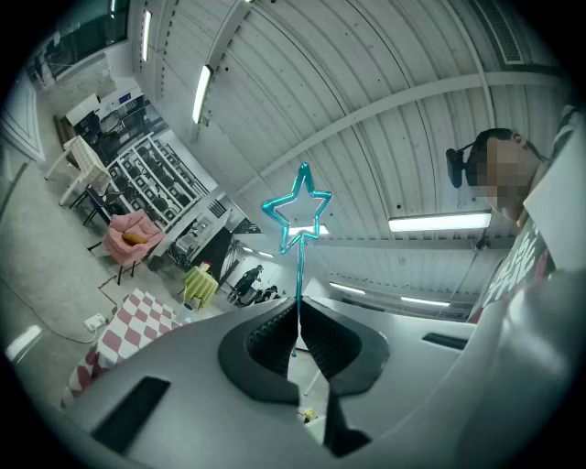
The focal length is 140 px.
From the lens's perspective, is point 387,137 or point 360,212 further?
point 360,212

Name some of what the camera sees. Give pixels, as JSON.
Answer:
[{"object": "teal star stick", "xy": [298, 272]}]

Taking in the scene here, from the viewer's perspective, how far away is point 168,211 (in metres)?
2.323

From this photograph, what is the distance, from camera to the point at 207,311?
2537 mm

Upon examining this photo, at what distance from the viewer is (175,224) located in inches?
104.47

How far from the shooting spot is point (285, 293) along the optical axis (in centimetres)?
434.9

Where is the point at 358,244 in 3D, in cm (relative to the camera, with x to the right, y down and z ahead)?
(124.2, 23.5, 253.8)

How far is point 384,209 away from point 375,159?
2.453ft

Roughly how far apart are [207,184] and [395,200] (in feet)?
29.184

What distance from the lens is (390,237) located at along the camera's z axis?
6.890 feet

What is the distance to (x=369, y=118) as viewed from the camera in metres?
1.075

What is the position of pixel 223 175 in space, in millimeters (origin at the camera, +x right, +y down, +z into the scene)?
(-1906, -1536, 3374)

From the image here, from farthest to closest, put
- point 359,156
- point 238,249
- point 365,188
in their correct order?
point 238,249 → point 365,188 → point 359,156

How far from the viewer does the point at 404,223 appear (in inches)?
53.79

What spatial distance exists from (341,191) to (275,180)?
129.2 cm

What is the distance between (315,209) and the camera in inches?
102.65

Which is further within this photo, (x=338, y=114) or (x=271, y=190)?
(x=271, y=190)

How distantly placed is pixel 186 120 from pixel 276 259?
5570 mm
